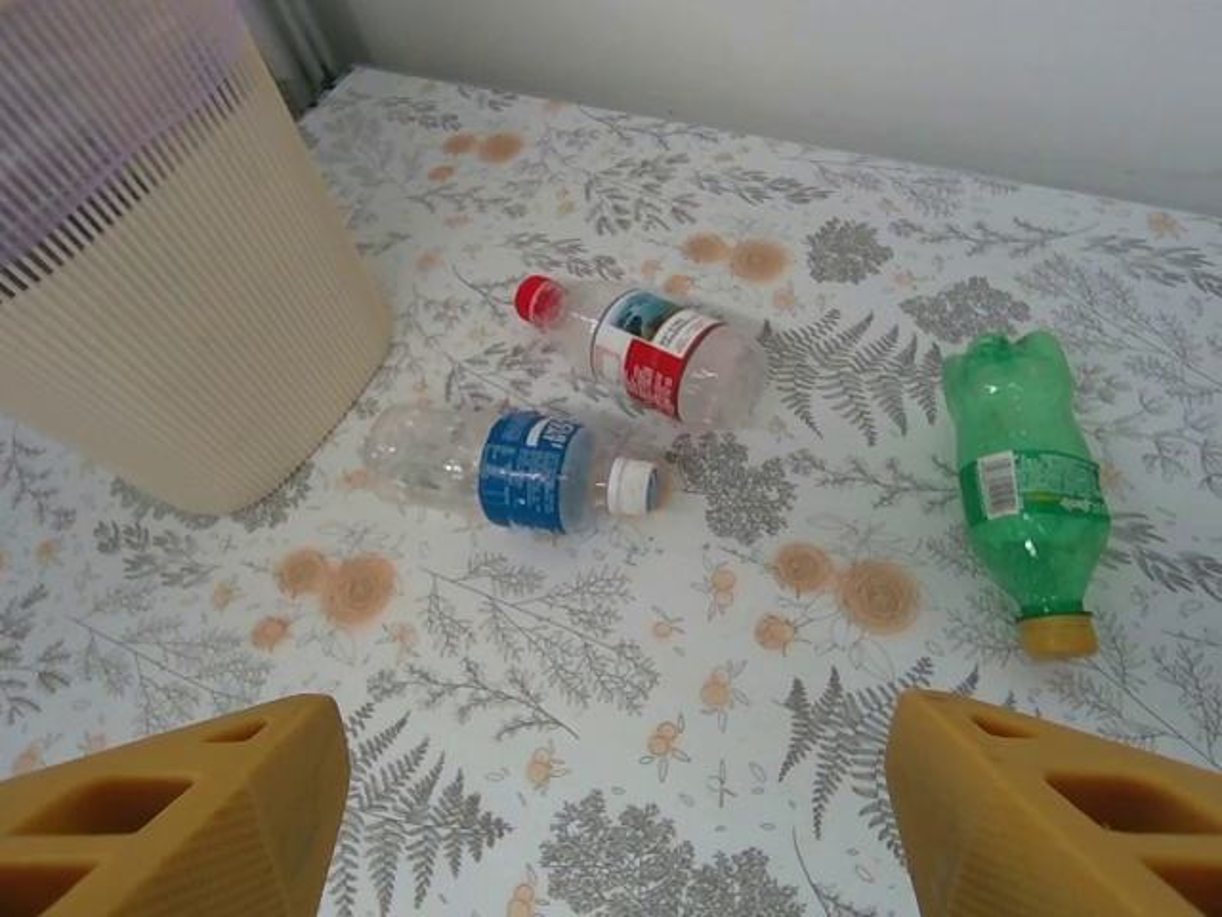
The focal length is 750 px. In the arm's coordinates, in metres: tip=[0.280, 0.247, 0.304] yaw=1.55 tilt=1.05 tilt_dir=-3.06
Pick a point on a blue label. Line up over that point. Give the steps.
Blue label: at (527, 444)
Where the gripper would land: (732, 888)
Gap right in the image ≈ -0.085 m
Gap up in the image ≈ 0.202 m
Image right, in the arm's axes = (cos(yaw), sin(yaw)) = (cos(1.55), sin(1.55)) = (0.021, 1.000)
Image up, in the arm's axes = (-sin(yaw), cos(yaw)) = (-1.000, 0.021)
Move = gap right · image right + gap up · image up = -0.085 · (0.021, 1.000) + 0.202 · (-1.000, 0.021) = (-0.204, -0.081) m
Target = tip + move = (0.280, 0.247) + (-0.204, -0.081) = (0.076, 0.166) m
Length of the move = √((-0.204)² + (-0.081)²) = 0.219 m
Lined up to begin with (within 0.02 m)? 0.219 ≥ 0.02, so no
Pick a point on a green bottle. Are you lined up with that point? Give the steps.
Green bottle: at (1028, 472)
Where the gripper would land: (732, 888)
Gap right in the image ≈ 0.154 m
Gap up in the image ≈ 0.161 m
Image right, in the arm's axes = (cos(yaw), sin(yaw)) = (cos(1.55), sin(1.55)) = (0.021, 1.000)
Image up, in the arm's axes = (-sin(yaw), cos(yaw)) = (-1.000, 0.021)
Move = gap right · image right + gap up · image up = 0.154 · (0.021, 1.000) + 0.161 · (-1.000, 0.021) = (-0.158, 0.157) m
Target = tip + move = (0.280, 0.247) + (-0.158, 0.157) = (0.122, 0.404) m
Length of the move = √((-0.158)² + 0.157²) = 0.223 m
Lined up (within 0.02 m)? 0.223 ≥ 0.02, so no
